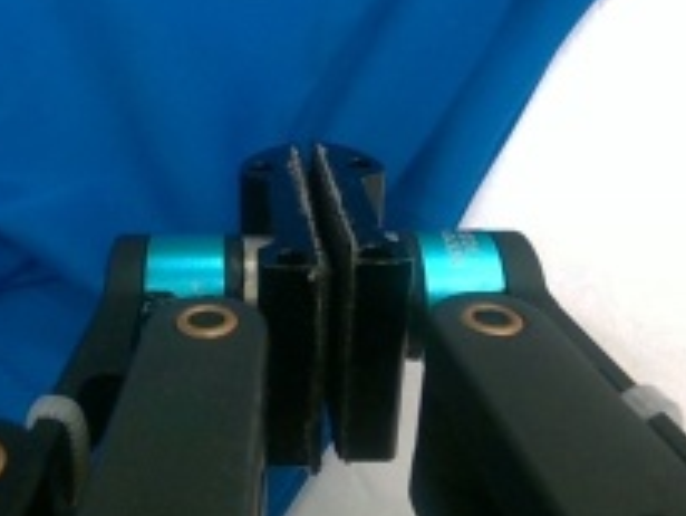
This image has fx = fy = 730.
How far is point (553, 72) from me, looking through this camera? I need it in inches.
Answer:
It's roughly 5.6 inches from the lens.
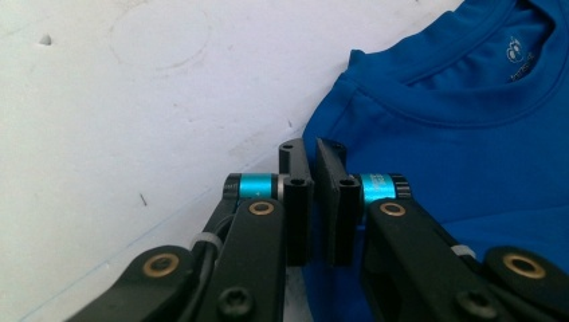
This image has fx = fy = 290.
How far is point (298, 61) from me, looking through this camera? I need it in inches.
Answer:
It's roughly 5.5 inches from the lens.
